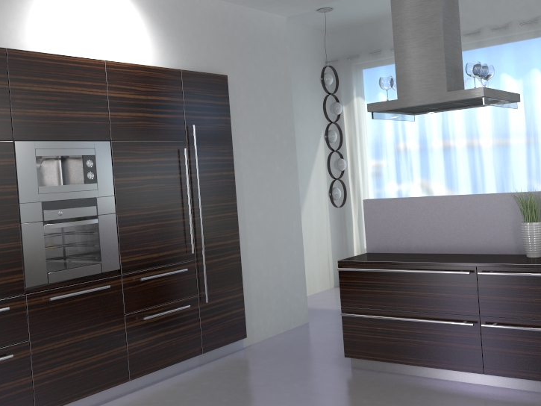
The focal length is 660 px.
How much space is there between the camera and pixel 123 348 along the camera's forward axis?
16.1ft

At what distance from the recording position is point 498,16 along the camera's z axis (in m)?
7.74

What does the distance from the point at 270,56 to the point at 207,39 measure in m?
0.93

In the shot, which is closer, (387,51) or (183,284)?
(183,284)

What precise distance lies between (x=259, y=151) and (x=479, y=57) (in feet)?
10.5

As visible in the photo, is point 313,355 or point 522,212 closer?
point 522,212

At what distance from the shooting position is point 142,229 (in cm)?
510

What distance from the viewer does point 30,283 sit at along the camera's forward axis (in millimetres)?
4314

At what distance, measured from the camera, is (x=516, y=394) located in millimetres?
4396

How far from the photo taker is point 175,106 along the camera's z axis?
5.44m

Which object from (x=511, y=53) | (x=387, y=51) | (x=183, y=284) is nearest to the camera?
(x=183, y=284)

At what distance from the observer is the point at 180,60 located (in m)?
5.59

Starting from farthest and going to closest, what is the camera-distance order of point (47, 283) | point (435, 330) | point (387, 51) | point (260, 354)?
point (387, 51), point (260, 354), point (435, 330), point (47, 283)

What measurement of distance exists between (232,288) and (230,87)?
1839 mm

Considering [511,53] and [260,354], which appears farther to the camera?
[511,53]

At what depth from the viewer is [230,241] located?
5.94 meters

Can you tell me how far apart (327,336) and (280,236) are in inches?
42.9

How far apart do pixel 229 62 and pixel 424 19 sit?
6.03ft

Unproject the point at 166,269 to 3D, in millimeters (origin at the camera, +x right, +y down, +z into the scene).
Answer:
(-831, 534, 5296)

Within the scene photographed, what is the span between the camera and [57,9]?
4.62 meters

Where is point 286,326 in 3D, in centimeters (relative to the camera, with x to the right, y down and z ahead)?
(16, 124, 667)

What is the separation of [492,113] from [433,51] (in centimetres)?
290

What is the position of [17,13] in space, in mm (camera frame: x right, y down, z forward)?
(-1689, -1263, 4370)
